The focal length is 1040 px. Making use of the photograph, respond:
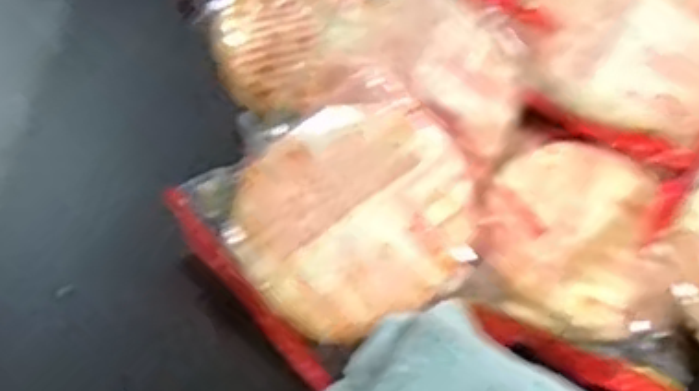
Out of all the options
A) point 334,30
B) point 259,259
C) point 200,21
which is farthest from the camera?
point 200,21

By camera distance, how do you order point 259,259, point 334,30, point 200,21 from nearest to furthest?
point 259,259, point 334,30, point 200,21

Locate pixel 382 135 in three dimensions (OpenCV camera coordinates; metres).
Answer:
(0.011, -0.021, 0.363)

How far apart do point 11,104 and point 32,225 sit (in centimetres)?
5.3

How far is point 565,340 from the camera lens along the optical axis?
370mm

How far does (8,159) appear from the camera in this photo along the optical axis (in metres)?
0.415

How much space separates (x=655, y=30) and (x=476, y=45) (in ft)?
0.232

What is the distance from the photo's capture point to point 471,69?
15.64 inches

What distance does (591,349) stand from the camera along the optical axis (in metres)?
0.370

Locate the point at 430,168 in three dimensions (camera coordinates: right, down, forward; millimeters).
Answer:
(28, -9, 363)

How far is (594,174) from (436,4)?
0.088 metres

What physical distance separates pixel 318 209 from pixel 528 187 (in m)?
0.086

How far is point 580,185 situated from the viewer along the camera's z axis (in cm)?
39.9

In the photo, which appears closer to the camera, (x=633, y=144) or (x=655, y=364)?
(x=655, y=364)

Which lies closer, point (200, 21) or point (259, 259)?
point (259, 259)

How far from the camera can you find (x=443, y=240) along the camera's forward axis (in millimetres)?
360

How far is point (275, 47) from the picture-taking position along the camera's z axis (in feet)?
1.346

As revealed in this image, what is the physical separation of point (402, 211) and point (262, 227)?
0.048 m

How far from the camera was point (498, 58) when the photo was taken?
1.316ft

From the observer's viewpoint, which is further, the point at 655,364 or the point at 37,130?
the point at 37,130

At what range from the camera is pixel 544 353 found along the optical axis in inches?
14.52

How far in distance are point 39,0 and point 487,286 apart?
21.7cm

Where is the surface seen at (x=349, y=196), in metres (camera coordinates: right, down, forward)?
(0.000, 0.000, 0.358)
